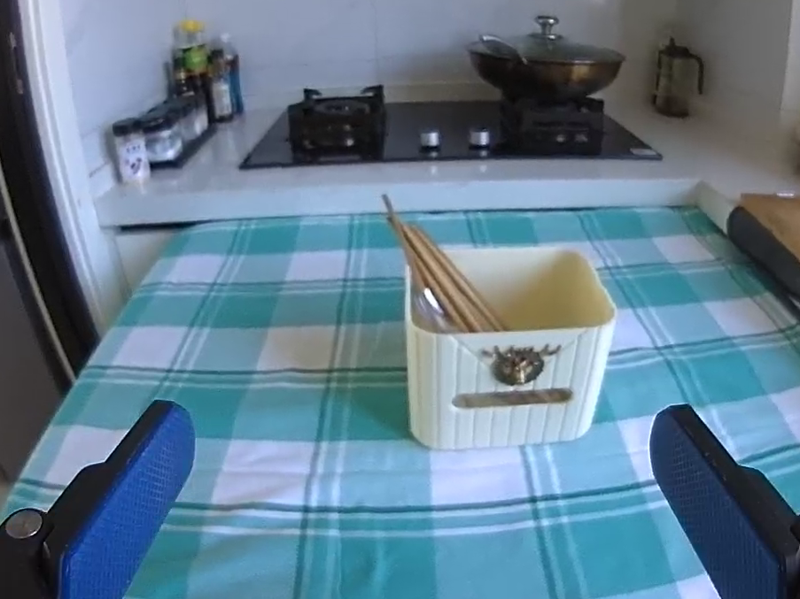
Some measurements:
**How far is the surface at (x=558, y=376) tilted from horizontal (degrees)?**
88

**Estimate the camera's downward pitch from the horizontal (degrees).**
34

